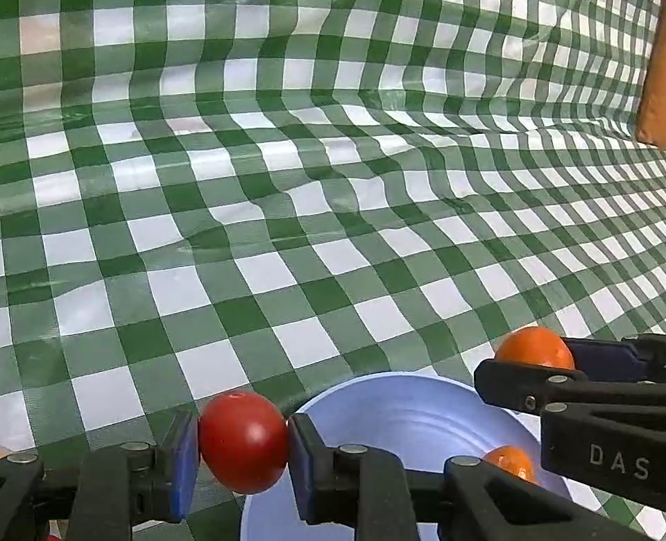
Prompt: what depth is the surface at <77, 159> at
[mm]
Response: roughly 354 millimetres

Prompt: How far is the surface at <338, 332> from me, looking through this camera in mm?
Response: roughly 324 millimetres

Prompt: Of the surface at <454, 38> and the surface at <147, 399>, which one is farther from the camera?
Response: the surface at <454, 38>

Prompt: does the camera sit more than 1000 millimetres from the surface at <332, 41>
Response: no

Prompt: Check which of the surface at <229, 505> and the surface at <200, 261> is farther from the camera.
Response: the surface at <200, 261>

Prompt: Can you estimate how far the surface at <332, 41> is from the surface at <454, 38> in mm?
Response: roughly 165 millimetres

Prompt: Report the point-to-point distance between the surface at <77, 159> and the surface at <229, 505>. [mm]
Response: roughly 277 millimetres

